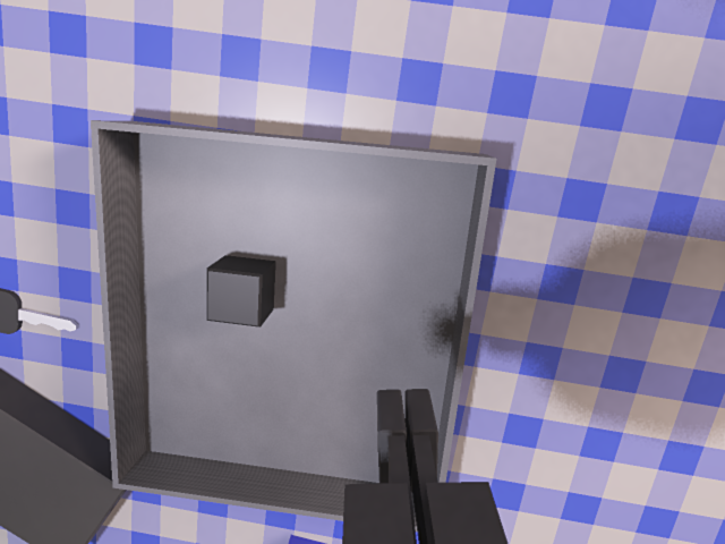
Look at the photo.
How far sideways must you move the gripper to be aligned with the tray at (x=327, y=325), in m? 0.030 m to the left, more or less.
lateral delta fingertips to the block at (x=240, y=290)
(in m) Something like 0.067 m to the left.
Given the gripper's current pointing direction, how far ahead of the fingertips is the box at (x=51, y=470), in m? About 0.077 m.
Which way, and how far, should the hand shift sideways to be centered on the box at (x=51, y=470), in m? Looks like 0.176 m to the left.
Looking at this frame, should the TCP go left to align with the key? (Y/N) Y.
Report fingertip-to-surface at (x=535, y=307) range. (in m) The fingertips are 0.108 m from the surface at (x=535, y=307).
